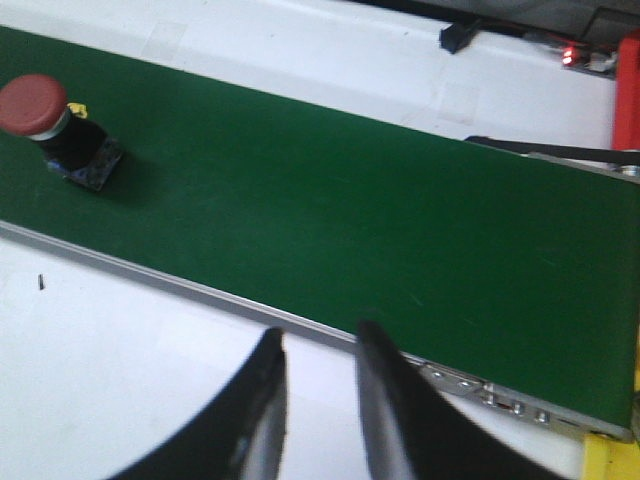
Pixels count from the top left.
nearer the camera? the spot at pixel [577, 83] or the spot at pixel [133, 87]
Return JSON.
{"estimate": "spot at pixel [133, 87]"}
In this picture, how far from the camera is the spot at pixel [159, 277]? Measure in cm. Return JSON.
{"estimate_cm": 30.6}
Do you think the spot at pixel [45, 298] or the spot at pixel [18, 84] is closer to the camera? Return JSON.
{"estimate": "spot at pixel [18, 84]"}
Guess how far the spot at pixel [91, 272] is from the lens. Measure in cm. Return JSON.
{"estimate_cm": 38.2}
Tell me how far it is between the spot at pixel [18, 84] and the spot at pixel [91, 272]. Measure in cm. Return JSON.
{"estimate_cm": 15.5}
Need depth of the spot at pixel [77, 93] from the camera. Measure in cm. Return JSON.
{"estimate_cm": 35.9}
